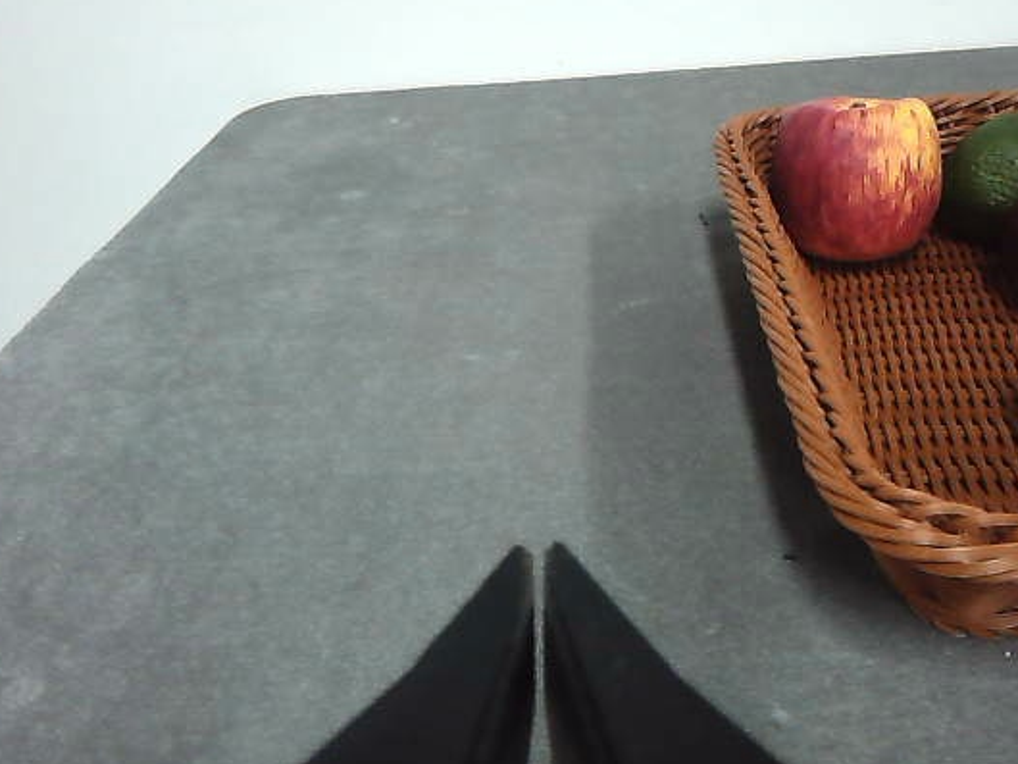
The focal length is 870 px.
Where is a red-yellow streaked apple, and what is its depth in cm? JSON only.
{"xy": [857, 158], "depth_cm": 35.6}
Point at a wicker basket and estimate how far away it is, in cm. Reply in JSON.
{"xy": [907, 355], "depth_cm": 33.5}
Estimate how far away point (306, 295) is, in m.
0.434
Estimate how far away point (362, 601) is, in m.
0.269
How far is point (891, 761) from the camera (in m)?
0.215
